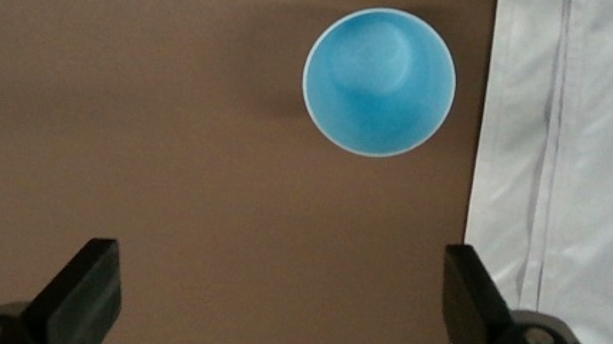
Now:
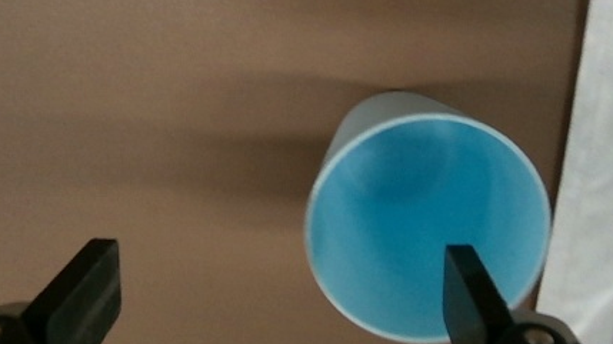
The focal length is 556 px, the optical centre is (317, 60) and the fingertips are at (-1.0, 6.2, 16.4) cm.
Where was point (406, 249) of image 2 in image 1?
[373, 116]
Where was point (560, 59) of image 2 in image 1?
out of view
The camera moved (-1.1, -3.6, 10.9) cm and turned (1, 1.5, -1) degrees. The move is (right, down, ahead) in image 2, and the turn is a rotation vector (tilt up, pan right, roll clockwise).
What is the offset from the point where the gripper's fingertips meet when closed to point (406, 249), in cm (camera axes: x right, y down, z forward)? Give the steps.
Match in image 1: (373, 116)
Lens distortion: small
Corrected for the turn = (373, 116) rotated by (-1, -1.5, 1) degrees = (357, 127)
Shift in y = 127 - 249 = -122 px
Pixels from centre = 127 - 60 = 67 px
Depth = (focal length * move down - pixels from centre * move ahead) / shift = (556 * (-3.6) - 67 * 10.9) / (-122) = (-2001.6 - 730.3) / (-122) = -2731.9 / (-122) = 22.4 cm
Right of the camera = (x - centre x) * depth / focal length = (406 - 317) * 22.4 / 556 = 3.6 cm
Down from the camera = (y - centre y) * depth / focal length = (249 - 60) * 22.4 / 556 = 7.6 cm
Offset = (right, down, depth) - fingertips = (3.6, 7.6, 22.4) - (-1.0, 6.2, 16.4) = (4.6, 1.4, 6.0) cm
Between the fingers? no
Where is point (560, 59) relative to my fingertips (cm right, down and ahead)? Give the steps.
Match in image 1: out of view, so can't triangulate
Estimated depth ≈ 24.6 cm
Right of the camera = (x - centre x) * depth / focal length = (560 - 317) * 24.6 / 556 = 10.8 cm
Down from the camera = (y - centre y) * depth / focal length = (59 - 60) * 24.6 / 556 = 0.0 cm
Offset = (right, down, depth) - fingertips = (10.8, 0.0, 24.6) - (-1.0, 6.2, 16.4) = (11.8, -6.2, 8.2) cm
Between the fingers? no
